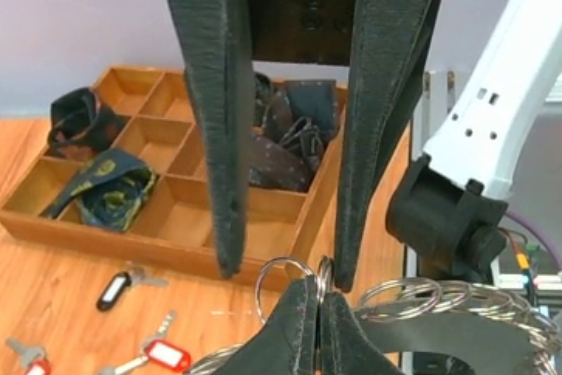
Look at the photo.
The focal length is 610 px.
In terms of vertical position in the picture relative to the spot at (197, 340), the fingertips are further up.
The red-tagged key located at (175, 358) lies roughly 17.7 in from the fingertips.
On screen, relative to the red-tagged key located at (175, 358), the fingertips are higher.
